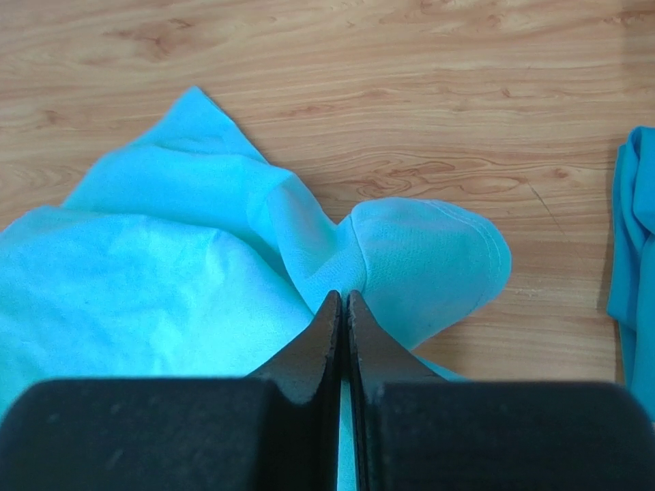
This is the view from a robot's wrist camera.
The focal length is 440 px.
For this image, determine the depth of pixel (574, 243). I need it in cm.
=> Roughly 30.8 cm
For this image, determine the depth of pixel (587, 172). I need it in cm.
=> Roughly 31.8 cm
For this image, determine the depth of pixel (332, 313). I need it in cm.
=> Roughly 11.9 cm
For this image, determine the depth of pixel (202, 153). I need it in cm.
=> Roughly 41.8 cm
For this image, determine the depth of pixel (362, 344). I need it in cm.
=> Roughly 9.5 cm
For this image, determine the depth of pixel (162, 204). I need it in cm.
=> Roughly 40.6 cm
